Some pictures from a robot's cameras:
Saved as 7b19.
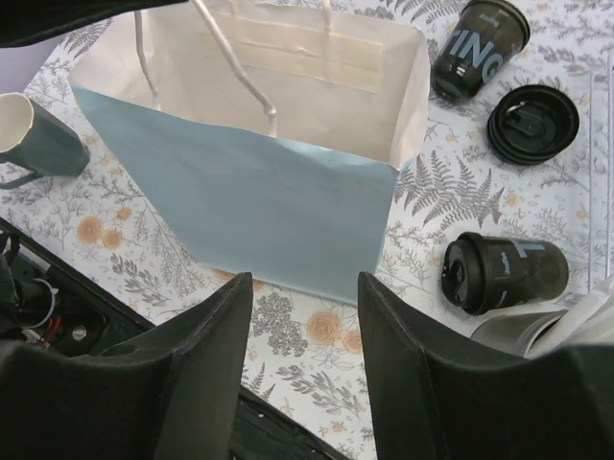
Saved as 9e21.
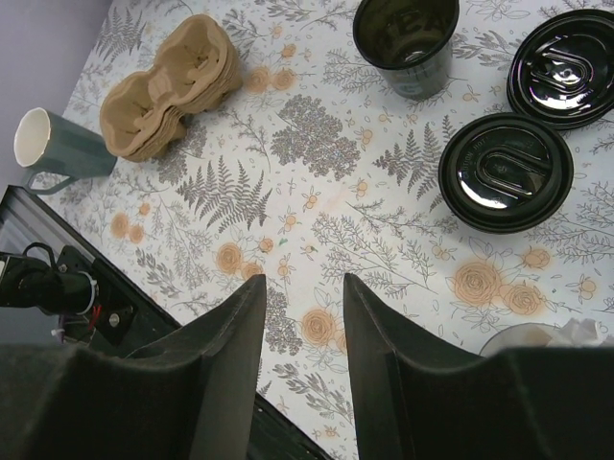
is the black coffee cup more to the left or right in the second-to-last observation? Right.
